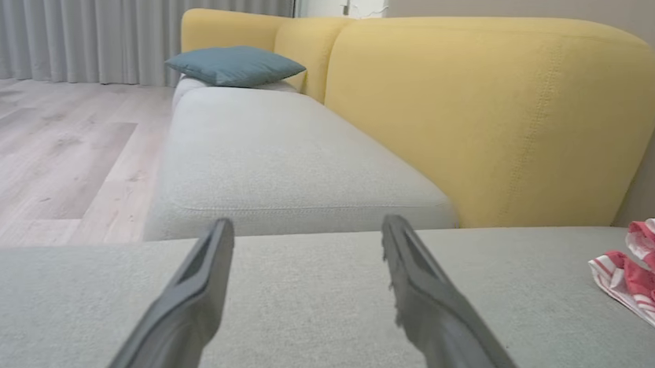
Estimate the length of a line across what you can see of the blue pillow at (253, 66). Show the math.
Real size ≈ 62.0 cm
Endpoints: (170, 66), (304, 66)
Size in the image = 304 - 170 = 134 px
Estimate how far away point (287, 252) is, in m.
0.43
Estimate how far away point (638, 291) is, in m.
0.37
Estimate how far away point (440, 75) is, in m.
0.85
